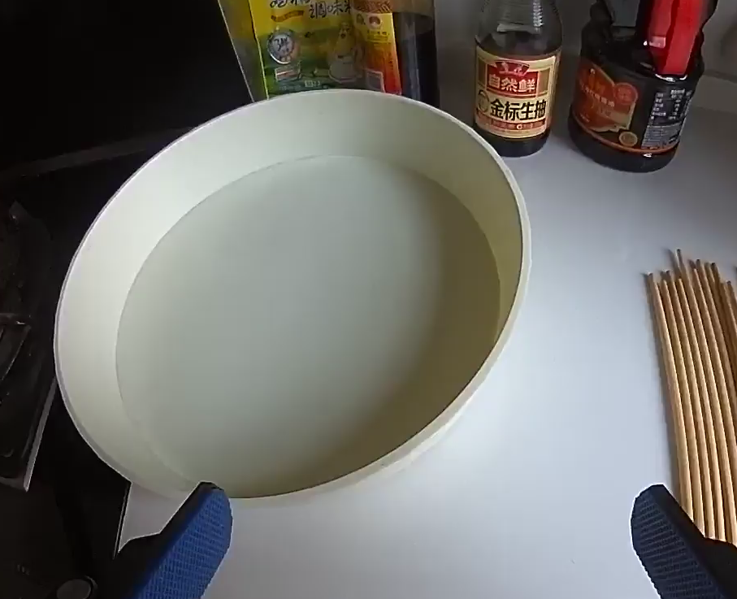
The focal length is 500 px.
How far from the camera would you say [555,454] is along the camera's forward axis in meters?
0.257

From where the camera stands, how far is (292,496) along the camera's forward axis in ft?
0.621

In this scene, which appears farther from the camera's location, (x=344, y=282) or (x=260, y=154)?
(x=260, y=154)

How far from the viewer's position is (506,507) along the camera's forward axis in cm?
24.5

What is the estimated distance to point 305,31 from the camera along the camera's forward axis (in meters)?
0.427

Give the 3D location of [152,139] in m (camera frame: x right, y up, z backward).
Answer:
(-0.240, 0.178, -0.493)

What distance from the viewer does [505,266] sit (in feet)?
0.927

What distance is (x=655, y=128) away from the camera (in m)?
0.325

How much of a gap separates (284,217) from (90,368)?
171mm

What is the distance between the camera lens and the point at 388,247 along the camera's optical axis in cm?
32.5

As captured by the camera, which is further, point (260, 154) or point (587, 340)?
point (260, 154)

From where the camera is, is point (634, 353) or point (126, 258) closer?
point (634, 353)

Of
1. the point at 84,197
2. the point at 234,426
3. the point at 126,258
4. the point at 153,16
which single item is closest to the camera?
the point at 234,426

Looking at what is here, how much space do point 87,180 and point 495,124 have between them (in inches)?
17.28

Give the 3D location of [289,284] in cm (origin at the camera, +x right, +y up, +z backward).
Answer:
(-5.1, 1.0, -32.1)

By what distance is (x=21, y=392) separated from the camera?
34.1 cm

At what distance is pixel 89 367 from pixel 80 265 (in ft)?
0.231

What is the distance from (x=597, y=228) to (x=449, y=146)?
128mm

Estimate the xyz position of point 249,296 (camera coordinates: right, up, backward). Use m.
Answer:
(-0.079, 0.003, -0.322)

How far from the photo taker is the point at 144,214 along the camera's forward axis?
0.346 metres

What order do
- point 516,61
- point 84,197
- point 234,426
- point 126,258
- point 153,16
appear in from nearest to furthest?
point 234,426 < point 516,61 < point 126,258 < point 153,16 < point 84,197

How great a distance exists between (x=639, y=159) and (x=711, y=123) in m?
0.147

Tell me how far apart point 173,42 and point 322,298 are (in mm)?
296
